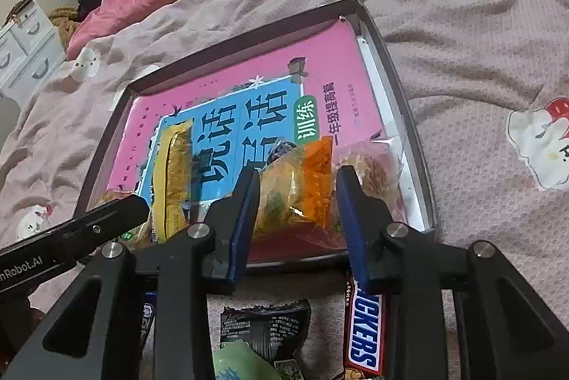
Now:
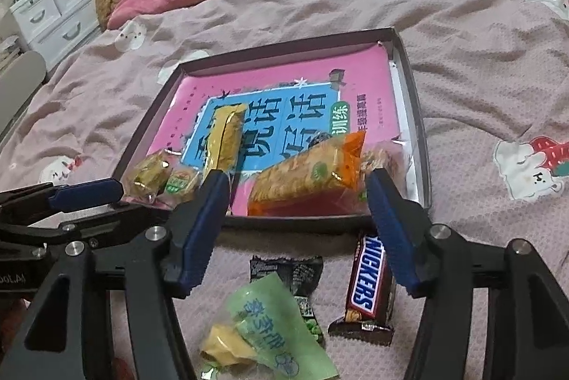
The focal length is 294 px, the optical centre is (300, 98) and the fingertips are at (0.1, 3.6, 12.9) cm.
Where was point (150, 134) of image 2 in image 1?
[106, 169]
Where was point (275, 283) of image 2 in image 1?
[248, 349]
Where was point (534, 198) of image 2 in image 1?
out of view
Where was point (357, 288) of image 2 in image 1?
[354, 343]
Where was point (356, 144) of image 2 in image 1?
[322, 157]
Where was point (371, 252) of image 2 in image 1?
[365, 295]
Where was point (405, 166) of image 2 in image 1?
[395, 170]
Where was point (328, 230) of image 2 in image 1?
[307, 268]
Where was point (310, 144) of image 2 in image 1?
[268, 159]
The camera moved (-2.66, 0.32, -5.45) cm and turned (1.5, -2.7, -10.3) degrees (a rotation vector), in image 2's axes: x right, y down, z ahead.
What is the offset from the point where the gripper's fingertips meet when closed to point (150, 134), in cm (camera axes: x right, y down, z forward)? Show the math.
Match in image 1: (106, 169)
Lens distortion: too large to triangulate
Estimated depth ≈ 32.6 cm
Right of the camera ≈ -18.4 cm
Down from the camera ≈ 4.4 cm
From the fingertips = (right, down, depth) - fingertips = (-18.4, 4.4, 32.6) - (0.1, 3.6, 12.9) = (-18.5, 0.8, 19.7) cm
Between the fingers? no
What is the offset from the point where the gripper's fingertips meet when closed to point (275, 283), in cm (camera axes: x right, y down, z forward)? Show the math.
Match in image 1: (248, 349)
Lens distortion: too large to triangulate
Estimated depth ≈ 14.9 cm
Right of the camera ≈ -1.5 cm
Down from the camera ≈ 10.9 cm
From the fingertips = (right, down, depth) - fingertips = (-1.5, 10.9, 14.9) - (0.1, 3.6, 12.9) = (-1.6, 7.3, 2.0) cm
Between the fingers? no
